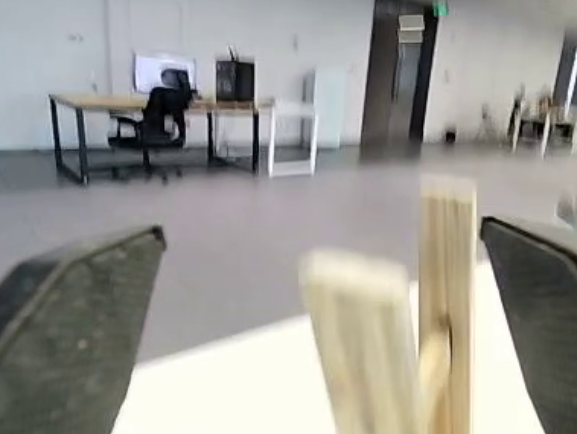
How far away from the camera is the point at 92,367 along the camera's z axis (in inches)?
2.83

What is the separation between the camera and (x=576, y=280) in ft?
0.219

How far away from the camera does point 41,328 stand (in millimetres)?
61

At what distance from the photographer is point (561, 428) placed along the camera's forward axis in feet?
0.232

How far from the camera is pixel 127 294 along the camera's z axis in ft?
0.276

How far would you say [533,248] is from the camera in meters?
0.077

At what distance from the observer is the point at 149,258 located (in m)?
0.093

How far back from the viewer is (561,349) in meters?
0.070
